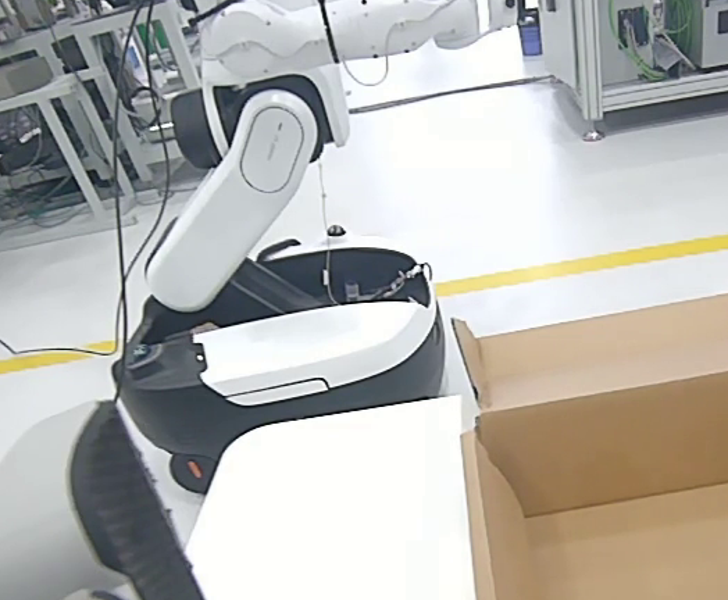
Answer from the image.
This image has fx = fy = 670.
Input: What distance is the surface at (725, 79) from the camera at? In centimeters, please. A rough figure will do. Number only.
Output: 283
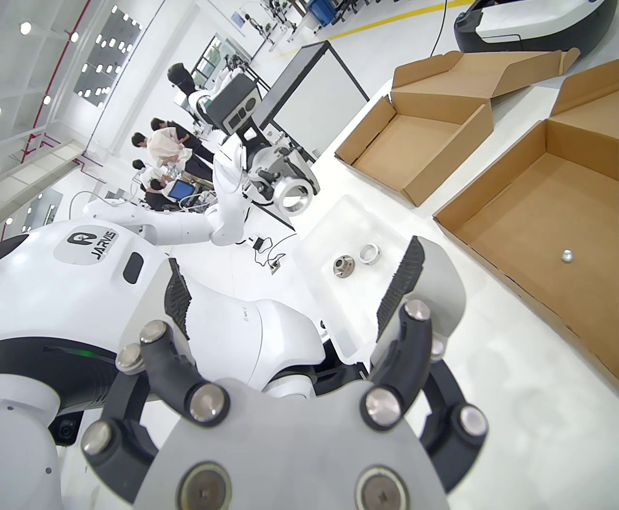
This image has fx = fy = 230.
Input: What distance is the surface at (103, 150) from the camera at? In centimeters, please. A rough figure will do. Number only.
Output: 535
